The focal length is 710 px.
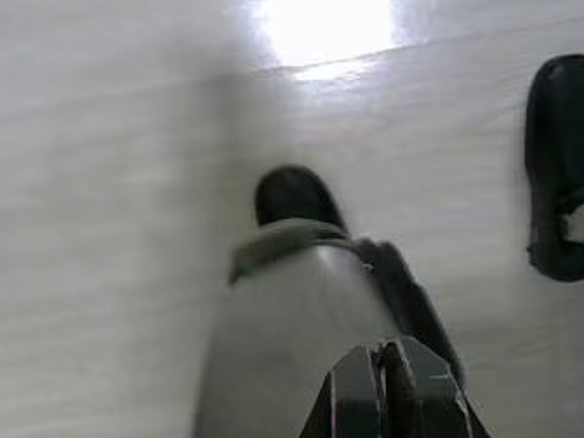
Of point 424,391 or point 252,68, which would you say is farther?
point 252,68

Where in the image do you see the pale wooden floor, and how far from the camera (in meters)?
(122, 204), 0.600 meters

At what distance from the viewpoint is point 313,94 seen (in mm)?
579

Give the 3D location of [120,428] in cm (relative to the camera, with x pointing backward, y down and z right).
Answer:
(-63.6, 18.6, -15.2)

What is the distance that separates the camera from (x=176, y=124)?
1.918 ft

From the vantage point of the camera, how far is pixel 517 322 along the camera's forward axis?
0.62 meters

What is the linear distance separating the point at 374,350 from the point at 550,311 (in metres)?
0.56

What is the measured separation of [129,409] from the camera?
2.076 ft

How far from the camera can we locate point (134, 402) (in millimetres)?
632

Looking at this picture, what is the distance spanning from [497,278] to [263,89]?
0.25 m

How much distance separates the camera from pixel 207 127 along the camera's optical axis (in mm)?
586

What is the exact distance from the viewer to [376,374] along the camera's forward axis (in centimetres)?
9.5

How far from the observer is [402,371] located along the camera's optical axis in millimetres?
91

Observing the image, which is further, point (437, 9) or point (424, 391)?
point (437, 9)

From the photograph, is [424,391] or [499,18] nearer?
[424,391]

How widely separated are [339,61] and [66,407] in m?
0.38

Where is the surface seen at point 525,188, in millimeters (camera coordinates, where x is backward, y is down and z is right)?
(-599, -26, 198)

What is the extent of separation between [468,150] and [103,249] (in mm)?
314
